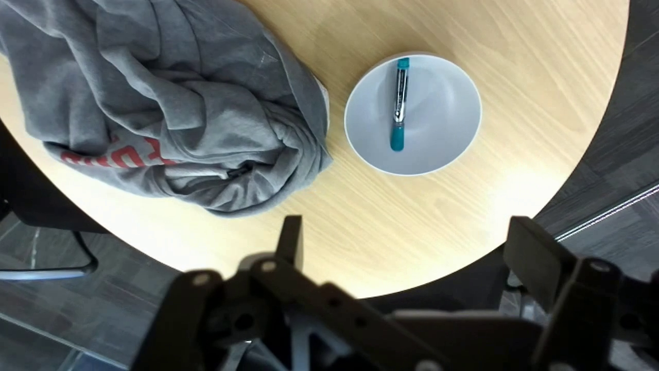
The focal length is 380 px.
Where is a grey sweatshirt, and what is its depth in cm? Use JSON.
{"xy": [172, 101], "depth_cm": 43.8}
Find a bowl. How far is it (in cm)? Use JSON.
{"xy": [445, 107], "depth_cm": 52.1}
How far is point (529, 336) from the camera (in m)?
0.09
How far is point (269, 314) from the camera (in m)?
0.12
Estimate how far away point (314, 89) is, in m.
0.50
